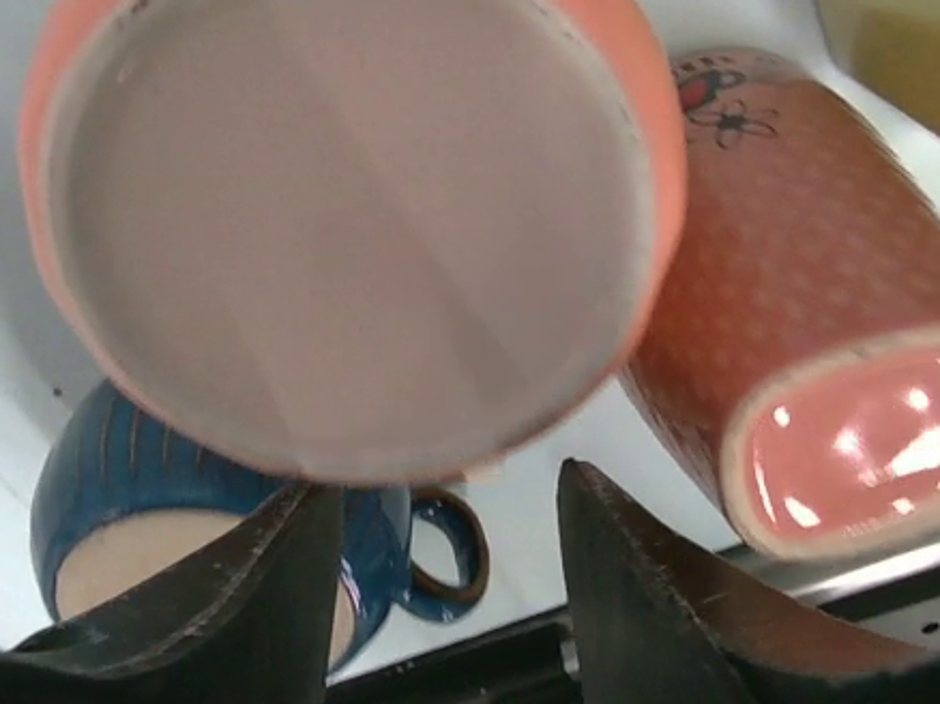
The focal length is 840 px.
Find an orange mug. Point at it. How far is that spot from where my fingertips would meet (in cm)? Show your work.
Where the fingertips would meet: at (449, 481), depth ~ 14.9 cm
Orange mug: at (825, 370), depth ~ 11.3 cm
Ahead = object depth - fingertip depth = 11.3 - 14.9 = -3.6 cm
Right of the fingertips ~ 5.1 cm
Down from the fingertips ~ -1.9 cm
Straight-line distance = sqrt(ahead**2 + right**2 + down**2) = sqrt((-3.6)**2 + 5.1**2 + (-1.9)**2) = 6.5 cm
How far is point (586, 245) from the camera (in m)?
0.098
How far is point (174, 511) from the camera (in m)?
0.159
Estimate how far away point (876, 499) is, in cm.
12.8
